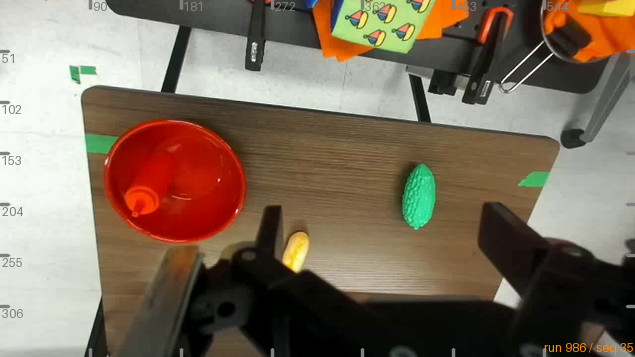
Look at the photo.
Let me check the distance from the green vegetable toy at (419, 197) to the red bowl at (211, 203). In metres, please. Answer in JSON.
{"result_m": 0.285}
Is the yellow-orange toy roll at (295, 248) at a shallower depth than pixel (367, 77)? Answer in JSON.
{"result": true}
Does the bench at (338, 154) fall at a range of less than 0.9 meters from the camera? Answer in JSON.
{"result": true}
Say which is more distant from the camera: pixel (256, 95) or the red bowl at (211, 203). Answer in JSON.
{"result": "pixel (256, 95)"}
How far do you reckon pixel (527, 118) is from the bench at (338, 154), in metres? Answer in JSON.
{"result_m": 1.121}
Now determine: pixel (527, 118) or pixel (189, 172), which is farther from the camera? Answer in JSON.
{"result": "pixel (527, 118)"}
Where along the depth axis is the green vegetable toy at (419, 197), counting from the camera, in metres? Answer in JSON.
{"result_m": 0.503}
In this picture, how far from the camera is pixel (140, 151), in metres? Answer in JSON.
{"result_m": 0.450}
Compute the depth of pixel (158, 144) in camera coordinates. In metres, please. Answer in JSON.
{"result_m": 0.459}
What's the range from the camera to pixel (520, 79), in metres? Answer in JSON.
{"result_m": 0.477}
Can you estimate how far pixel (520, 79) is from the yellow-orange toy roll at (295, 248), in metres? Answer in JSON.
{"result_m": 0.378}
